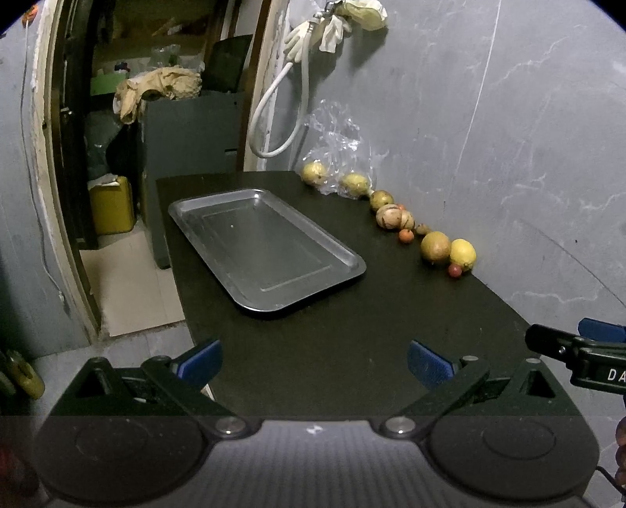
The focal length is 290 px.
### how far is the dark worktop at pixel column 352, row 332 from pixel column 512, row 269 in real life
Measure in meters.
0.325

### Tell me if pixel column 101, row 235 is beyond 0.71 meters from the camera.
Yes

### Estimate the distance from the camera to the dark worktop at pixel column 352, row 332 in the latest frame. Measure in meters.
0.323

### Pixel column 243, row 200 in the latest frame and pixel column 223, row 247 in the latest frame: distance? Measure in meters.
0.166

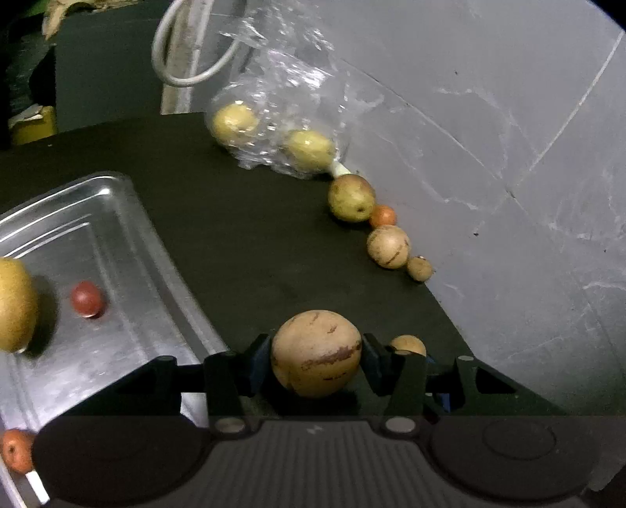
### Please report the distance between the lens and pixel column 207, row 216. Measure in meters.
0.251

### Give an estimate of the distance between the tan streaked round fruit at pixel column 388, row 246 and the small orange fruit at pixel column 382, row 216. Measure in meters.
0.054

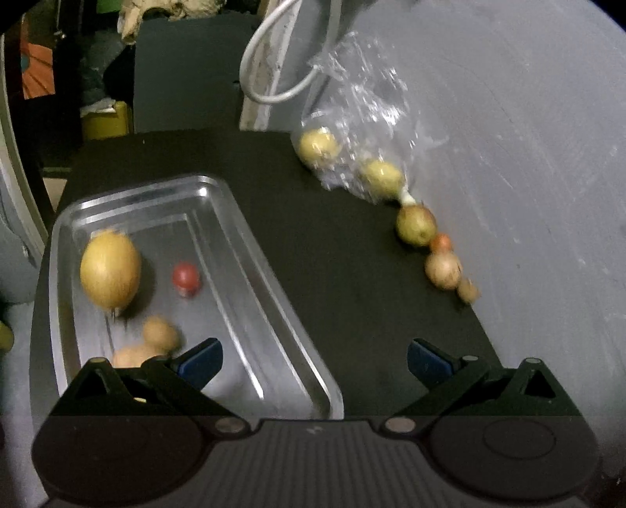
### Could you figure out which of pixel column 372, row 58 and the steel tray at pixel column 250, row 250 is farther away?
pixel column 372, row 58

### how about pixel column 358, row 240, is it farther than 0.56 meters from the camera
No

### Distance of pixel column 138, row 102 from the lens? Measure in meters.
0.770

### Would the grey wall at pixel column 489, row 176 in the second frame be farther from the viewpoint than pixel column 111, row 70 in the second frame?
No

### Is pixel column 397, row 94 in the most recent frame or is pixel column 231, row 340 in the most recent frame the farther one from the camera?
pixel column 397, row 94 in the most recent frame

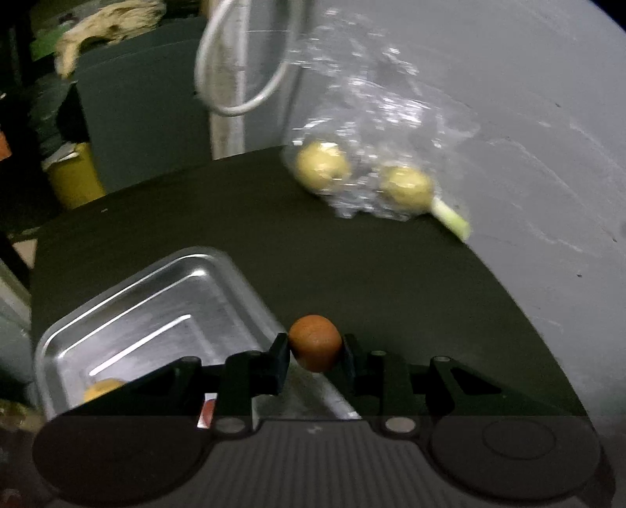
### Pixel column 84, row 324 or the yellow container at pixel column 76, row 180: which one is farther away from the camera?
yellow container at pixel column 76, row 180

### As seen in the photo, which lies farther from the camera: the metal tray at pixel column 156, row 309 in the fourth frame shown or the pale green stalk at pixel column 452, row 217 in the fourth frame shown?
pale green stalk

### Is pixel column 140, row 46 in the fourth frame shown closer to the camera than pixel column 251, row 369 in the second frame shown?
No

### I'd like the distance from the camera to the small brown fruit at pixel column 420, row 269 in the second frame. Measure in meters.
0.291

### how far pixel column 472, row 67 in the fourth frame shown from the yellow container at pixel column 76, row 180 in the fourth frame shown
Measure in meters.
1.591

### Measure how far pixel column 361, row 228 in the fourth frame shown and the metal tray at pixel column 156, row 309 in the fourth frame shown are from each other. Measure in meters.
0.216

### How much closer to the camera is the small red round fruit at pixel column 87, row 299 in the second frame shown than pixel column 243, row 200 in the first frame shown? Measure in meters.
0.386

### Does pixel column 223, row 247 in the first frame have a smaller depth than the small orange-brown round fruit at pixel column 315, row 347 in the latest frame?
No

